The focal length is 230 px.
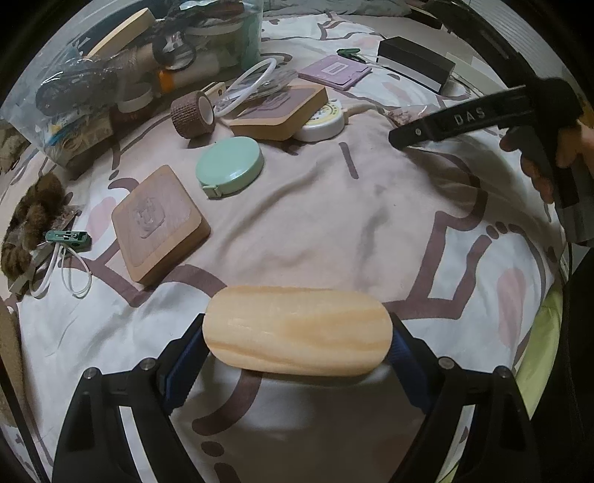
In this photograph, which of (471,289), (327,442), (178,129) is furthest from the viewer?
(178,129)

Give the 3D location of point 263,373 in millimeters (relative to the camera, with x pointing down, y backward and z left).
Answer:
(60, -105, 16)

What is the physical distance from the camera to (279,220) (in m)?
0.136

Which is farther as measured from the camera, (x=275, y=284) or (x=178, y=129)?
(x=178, y=129)

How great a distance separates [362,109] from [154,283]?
232 mm

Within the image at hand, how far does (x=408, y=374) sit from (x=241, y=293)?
0.079 meters

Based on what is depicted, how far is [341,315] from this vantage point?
0.296 feet

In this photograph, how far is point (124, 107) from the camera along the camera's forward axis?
17.0 cm

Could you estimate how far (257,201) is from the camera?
0.140 meters

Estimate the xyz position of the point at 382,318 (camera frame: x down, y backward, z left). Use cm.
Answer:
(2.7, -9.0, -3.8)

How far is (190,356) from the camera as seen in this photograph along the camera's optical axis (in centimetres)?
8.0

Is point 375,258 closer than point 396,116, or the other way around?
point 375,258

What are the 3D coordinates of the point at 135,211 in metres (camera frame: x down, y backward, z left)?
(-0.031, -0.133, 0.114)

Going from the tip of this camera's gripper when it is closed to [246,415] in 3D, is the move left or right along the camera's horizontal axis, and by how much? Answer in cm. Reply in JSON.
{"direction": "left", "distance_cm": 2.5}

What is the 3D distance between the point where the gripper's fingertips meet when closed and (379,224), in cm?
7.5

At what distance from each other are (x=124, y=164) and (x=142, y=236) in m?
0.119

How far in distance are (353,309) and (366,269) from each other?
1.49 inches

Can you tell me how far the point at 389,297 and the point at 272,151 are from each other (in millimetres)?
129

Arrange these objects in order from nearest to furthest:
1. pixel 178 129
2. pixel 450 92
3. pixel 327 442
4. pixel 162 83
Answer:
pixel 327 442
pixel 178 129
pixel 162 83
pixel 450 92

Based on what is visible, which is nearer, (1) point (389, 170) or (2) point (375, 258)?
(2) point (375, 258)

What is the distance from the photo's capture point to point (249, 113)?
16.2cm

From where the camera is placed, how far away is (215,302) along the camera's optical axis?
9.5 centimetres

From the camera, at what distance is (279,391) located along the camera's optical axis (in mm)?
100

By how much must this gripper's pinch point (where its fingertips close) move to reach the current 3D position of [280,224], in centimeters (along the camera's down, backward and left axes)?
(-5.2, -0.4, 0.8)

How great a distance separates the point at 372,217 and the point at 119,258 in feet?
0.597

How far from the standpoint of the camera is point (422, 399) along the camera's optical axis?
2.34 inches

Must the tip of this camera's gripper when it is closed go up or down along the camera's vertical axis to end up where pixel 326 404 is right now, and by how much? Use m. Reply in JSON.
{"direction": "down", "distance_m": 0.040}
